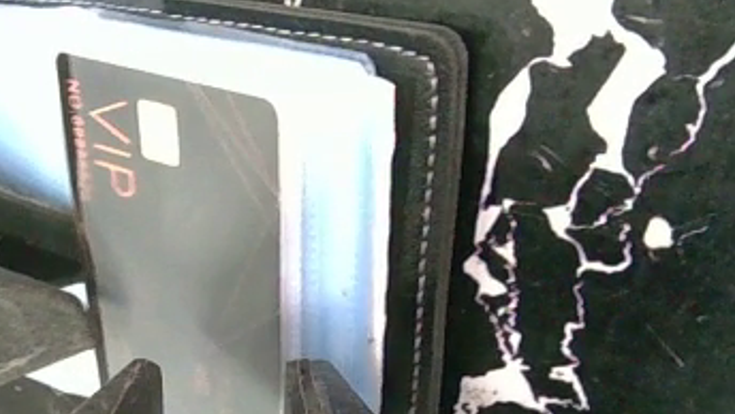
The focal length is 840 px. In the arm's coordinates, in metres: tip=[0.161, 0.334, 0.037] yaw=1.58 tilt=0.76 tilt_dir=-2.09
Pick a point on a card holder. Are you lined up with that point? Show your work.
Card holder: pixel (419, 58)
Spot straight below the gripper: (264, 345)
Error right in the image ≈ 0.024 m
Error up in the image ≈ 0.057 m
Image right, in the arm's axes = (cos(yaw), sin(yaw)) = (cos(1.58), sin(1.58)) = (-0.009, 1.000)
Image up, in the arm's axes = (-sin(yaw), cos(yaw)) = (-1.000, -0.009)
Move = error right * image right + error up * image up = 0.024 * (-0.009, 1.000) + 0.057 * (-1.000, -0.009) = (-0.057, 0.023) m
New position = tip + move = (0.161, 0.334) + (-0.057, 0.023) = (0.104, 0.357) m
Length of the move = sqrt((-0.057)^2 + 0.023^2) = 0.061 m
Lined up (within 0.02 m)? 0.061 >= 0.02, so no
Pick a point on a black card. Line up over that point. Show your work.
Black card: pixel (171, 156)
Spot straight below the gripper: (264, 345)
Error right in the image ≈ -0.021 m
Error up in the image ≈ 0.032 m
Image right, in the arm's axes = (cos(yaw), sin(yaw)) = (cos(1.58), sin(1.58)) = (-0.009, 1.000)
Image up, in the arm's axes = (-sin(yaw), cos(yaw)) = (-1.000, -0.009)
Move = error right * image right + error up * image up = -0.021 * (-0.009, 1.000) + 0.032 * (-1.000, -0.009) = (-0.032, -0.021) m
New position = tip + move = (0.161, 0.334) + (-0.032, -0.021) = (0.129, 0.313) m
Length of the move = sqrt((-0.032)^2 + (-0.021)^2) = 0.038 m
Already lined up (within 0.02 m)? 0.038 >= 0.02, so no
